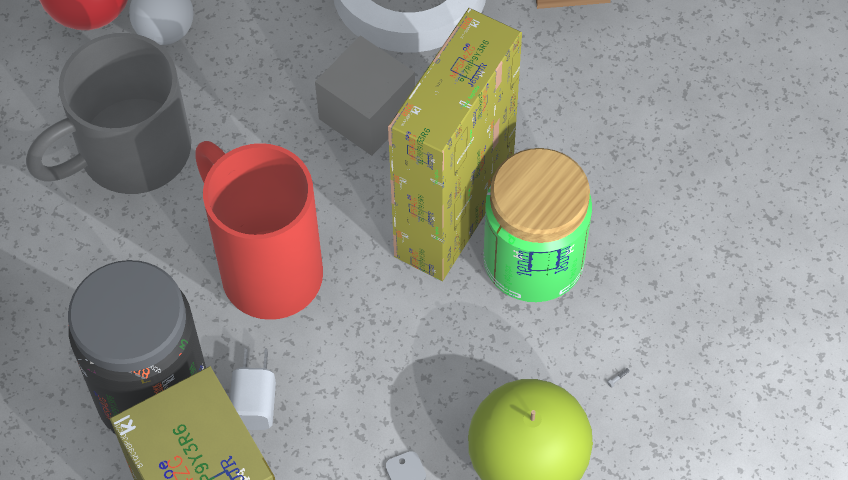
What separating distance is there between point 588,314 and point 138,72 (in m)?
0.339

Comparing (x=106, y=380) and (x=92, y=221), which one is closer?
(x=106, y=380)

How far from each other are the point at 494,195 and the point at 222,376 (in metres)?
0.210

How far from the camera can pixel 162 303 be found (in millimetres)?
1090

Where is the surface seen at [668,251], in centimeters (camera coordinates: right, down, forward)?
(16.0, 0.8, 124.1)

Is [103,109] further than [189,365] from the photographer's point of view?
Yes

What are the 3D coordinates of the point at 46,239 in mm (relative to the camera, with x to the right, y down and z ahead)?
(-248, 0, 1249)

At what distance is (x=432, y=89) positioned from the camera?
1106 millimetres

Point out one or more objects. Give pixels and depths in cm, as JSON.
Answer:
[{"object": "box", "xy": [453, 142], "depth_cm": 109.8}, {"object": "plug", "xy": [254, 394], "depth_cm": 116.6}]

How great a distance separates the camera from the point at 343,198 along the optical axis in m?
1.262

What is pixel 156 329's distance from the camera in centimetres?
108.2

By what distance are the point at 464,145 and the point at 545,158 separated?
65 millimetres

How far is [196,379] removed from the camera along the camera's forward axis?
1.096m

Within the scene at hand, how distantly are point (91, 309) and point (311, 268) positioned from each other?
0.160m

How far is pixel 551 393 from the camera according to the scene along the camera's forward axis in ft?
3.691

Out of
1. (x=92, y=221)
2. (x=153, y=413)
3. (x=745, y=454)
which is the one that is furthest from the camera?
(x=92, y=221)

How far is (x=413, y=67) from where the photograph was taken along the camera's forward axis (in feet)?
4.298

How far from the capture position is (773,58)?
4.302 ft
